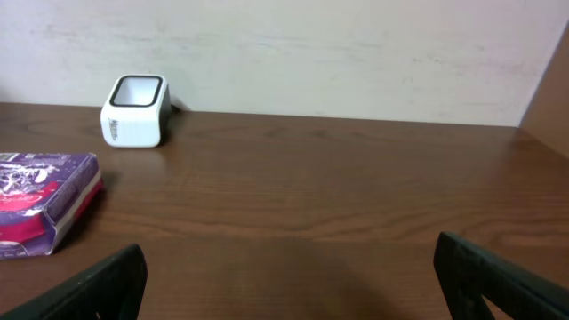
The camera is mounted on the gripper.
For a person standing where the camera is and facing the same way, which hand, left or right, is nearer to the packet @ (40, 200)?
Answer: left
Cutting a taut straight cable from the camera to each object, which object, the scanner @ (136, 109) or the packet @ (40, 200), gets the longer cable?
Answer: the scanner
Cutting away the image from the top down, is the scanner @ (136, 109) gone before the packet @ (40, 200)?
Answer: yes
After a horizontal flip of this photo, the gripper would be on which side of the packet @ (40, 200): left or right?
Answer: left
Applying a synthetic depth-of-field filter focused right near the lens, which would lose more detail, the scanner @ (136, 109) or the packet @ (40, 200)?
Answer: the scanner
